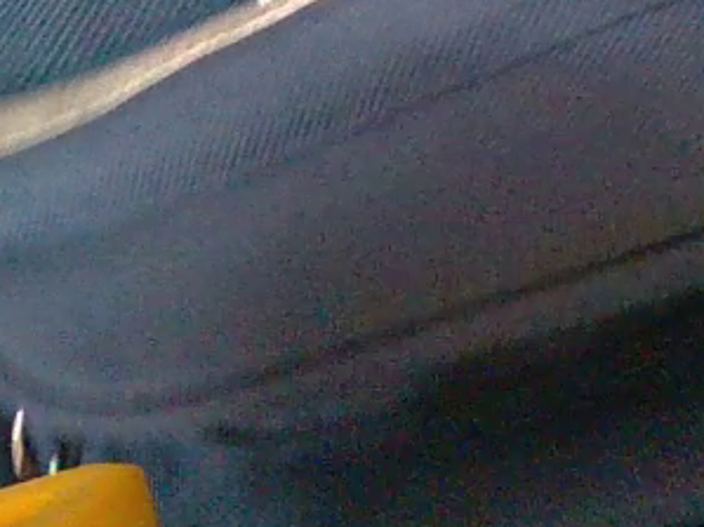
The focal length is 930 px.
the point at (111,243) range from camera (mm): 126
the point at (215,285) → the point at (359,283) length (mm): 20
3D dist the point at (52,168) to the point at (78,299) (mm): 19
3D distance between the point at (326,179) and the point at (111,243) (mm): 33
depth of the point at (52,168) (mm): 133
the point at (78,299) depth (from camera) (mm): 129
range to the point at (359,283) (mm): 106
